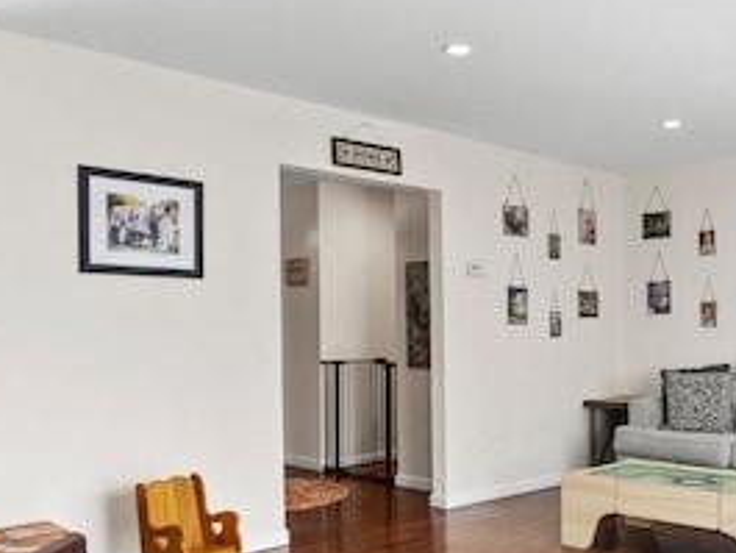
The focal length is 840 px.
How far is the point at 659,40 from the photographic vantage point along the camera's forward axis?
3754mm

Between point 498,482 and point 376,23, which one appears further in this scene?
point 498,482

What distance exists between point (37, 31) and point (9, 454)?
1804 mm

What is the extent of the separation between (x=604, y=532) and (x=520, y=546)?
59 cm

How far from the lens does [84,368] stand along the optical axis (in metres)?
4.05

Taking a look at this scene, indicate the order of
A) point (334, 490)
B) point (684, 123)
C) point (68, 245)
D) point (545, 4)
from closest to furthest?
point (545, 4)
point (68, 245)
point (684, 123)
point (334, 490)

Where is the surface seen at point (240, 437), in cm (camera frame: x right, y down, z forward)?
(-65, 86, 454)

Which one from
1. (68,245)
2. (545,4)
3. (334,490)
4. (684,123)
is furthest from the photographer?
(334,490)

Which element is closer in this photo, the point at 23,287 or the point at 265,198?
the point at 23,287

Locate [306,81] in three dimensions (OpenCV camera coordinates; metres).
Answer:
(-0.28, -0.98, 4.49)

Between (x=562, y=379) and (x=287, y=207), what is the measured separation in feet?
9.95

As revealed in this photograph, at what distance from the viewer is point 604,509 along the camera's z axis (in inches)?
162

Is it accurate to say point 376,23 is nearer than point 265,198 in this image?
Yes

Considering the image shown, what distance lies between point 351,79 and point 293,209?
3.43m

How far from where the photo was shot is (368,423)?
747 centimetres

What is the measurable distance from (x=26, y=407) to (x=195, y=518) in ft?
2.90

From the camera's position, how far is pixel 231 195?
180 inches

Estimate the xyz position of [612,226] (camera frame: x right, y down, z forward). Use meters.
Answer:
(2.03, -0.41, 6.75)

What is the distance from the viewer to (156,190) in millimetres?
4304

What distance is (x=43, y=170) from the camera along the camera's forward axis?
3.99 metres

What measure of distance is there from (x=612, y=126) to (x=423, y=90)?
143cm

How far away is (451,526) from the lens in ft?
16.1

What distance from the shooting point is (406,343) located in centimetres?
681
